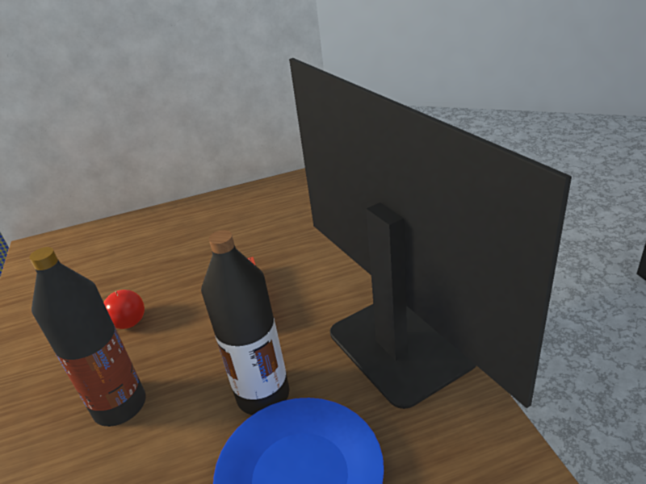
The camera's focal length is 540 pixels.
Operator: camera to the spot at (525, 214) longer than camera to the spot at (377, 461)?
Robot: no
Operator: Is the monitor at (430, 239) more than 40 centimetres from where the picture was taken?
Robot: yes
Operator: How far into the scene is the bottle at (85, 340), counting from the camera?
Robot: Estimated at 75.5 centimetres.
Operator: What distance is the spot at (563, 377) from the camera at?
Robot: The spot at (563, 377) sits about 190.1 centimetres away.
